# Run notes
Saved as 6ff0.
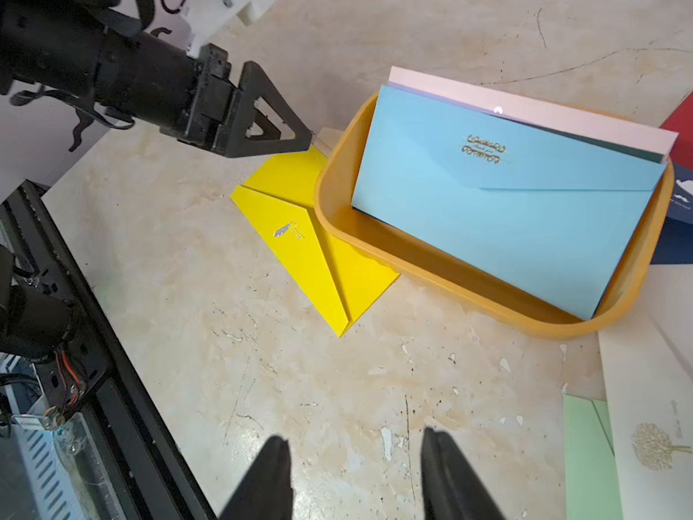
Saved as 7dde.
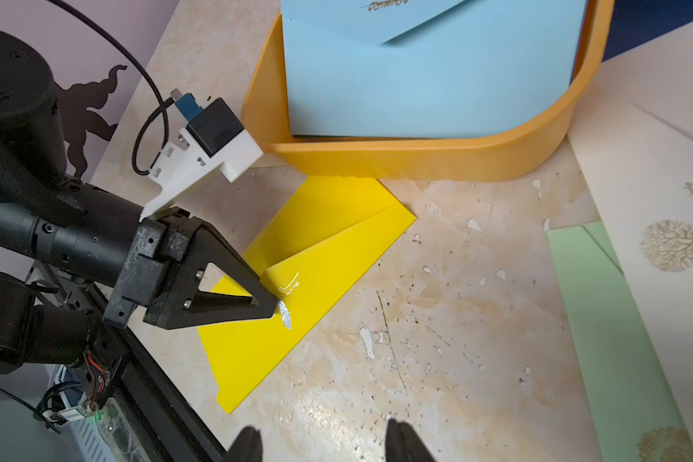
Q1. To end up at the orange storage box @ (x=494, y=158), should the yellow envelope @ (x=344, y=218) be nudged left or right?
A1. Right.

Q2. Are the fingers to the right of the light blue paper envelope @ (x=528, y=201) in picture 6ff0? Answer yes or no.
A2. No.

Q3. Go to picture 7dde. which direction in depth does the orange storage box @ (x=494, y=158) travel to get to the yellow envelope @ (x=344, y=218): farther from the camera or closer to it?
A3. Farther.

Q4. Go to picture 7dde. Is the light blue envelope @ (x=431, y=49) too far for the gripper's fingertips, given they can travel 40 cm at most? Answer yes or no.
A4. No.

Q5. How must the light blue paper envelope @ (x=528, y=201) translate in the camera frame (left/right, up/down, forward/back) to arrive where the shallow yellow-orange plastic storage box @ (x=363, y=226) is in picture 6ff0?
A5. Left 12.2 cm; down 1.5 cm; forward 9.2 cm.

